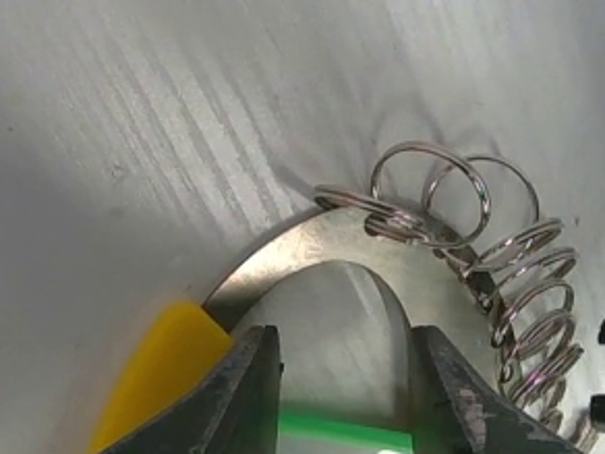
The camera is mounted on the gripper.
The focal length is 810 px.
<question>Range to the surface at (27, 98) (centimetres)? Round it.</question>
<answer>Roughly 13 centimetres</answer>
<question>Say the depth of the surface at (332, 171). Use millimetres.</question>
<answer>Roughly 149 millimetres</answer>
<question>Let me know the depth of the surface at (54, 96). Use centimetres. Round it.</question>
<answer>Roughly 13 centimetres</answer>
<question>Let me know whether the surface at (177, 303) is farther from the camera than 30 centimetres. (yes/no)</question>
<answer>No</answer>
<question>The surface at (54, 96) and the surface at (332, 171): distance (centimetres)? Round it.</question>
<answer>Roughly 5 centimetres</answer>
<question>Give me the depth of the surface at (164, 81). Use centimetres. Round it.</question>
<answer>Roughly 13 centimetres</answer>
